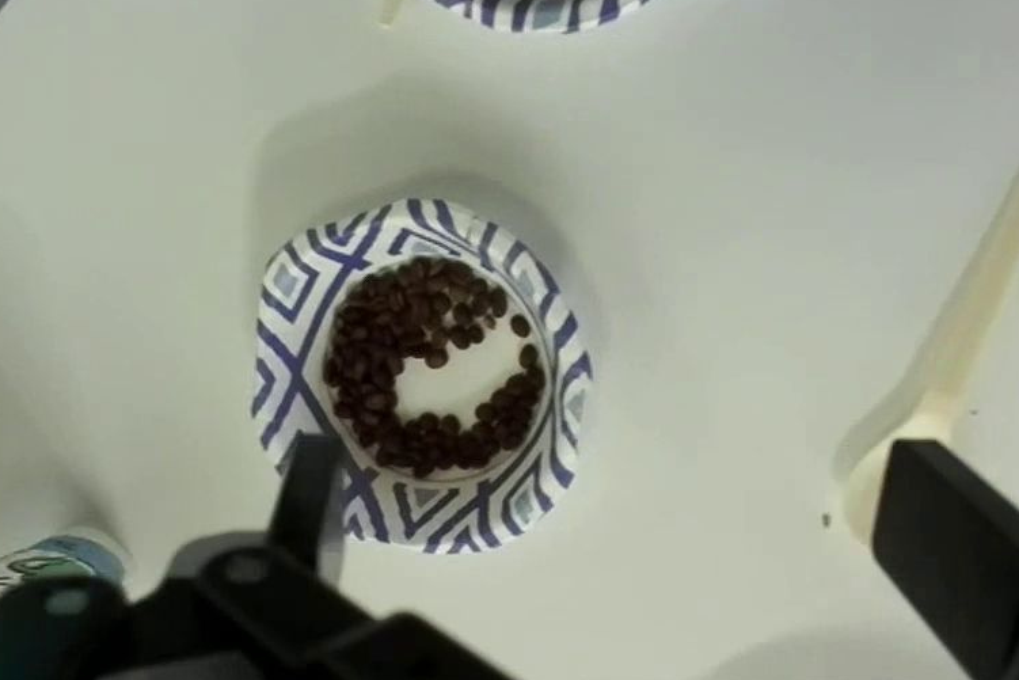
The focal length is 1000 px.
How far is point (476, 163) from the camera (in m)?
0.401
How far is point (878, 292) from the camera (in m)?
0.361
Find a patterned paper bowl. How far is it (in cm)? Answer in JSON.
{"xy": [453, 511], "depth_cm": 41.8}
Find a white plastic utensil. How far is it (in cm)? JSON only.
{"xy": [919, 409], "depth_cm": 36.5}
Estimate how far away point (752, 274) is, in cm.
37.5
